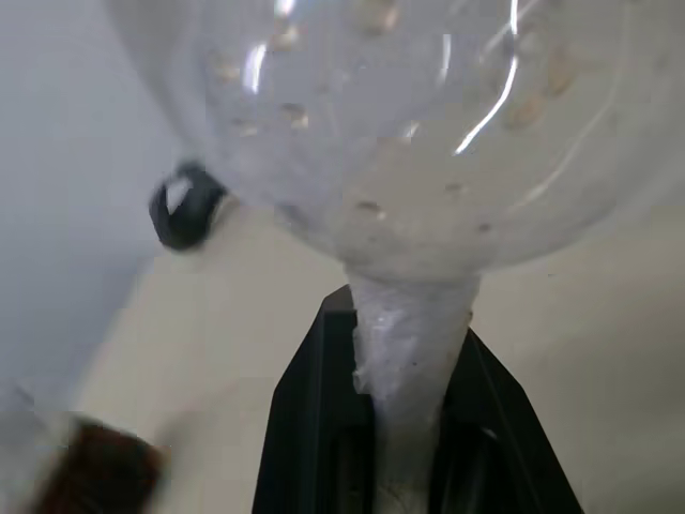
[request] Give me the range from the camera to the point at <407, 296>. A rough figure will do. Answer in a sentence.
[reply] It's about 2 inches away.
[request] From where this photo was taken, how far away is the point at <451, 336>? A rough figure will do. Answer in a sentence.
[reply] I'd estimate 2 inches.
[request] If I'm looking through this camera, how far away is the point at <270, 440>? A rough figure will do. Tell me briefly.
[reply] Depth: 2 inches.
